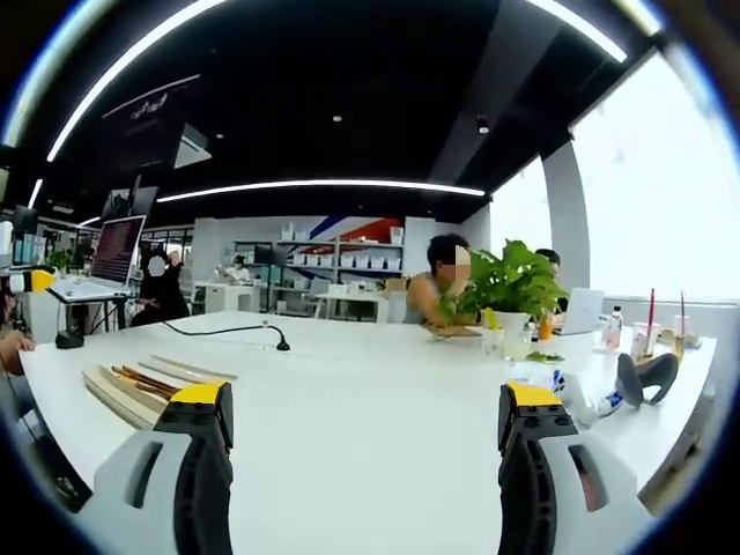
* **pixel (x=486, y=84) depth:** 1480 mm
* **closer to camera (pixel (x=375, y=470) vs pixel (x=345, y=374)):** pixel (x=375, y=470)
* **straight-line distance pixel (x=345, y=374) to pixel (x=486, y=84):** 2451 mm
